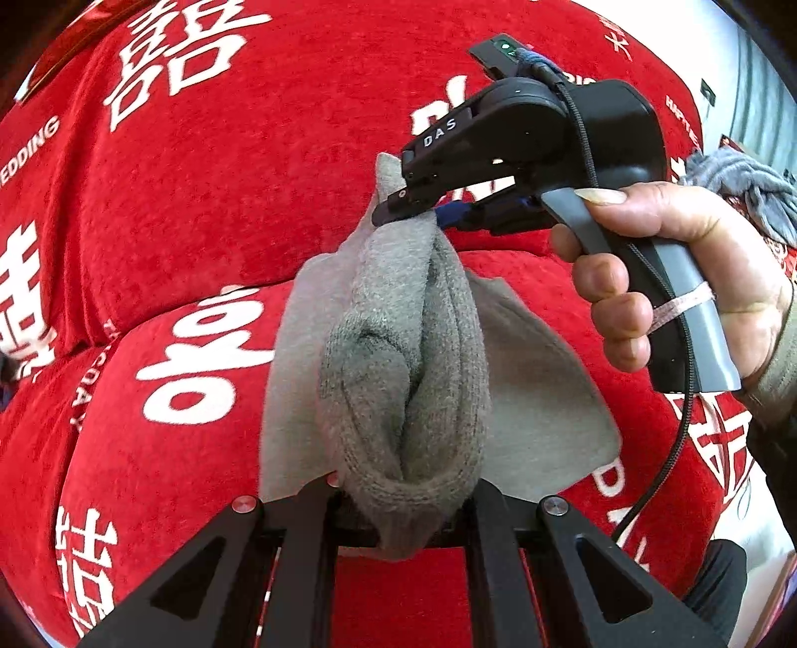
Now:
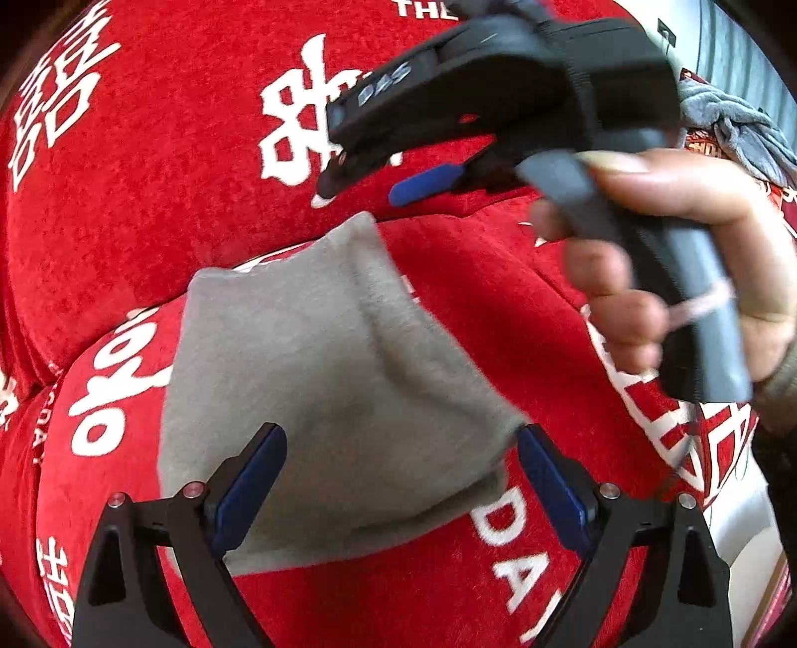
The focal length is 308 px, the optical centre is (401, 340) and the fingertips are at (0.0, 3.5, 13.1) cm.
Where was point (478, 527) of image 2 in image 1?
[597, 482]
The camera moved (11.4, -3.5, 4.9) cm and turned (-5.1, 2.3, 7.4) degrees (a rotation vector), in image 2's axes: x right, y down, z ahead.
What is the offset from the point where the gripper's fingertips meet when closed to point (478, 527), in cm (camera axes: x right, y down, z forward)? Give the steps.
Same point in image 1: (597, 482)
Lens distortion: too large to triangulate
Depth by eye ≈ 15.4 cm
Right of the camera ≈ 4.6 cm
Down from the camera ≈ 11.0 cm
From the fingertips = (right, down, depth) - fingertips = (4.6, 11.0, 15.4) - (0.0, 3.5, 13.1) = (4.6, 7.5, 2.3) cm
Between the fingers? no
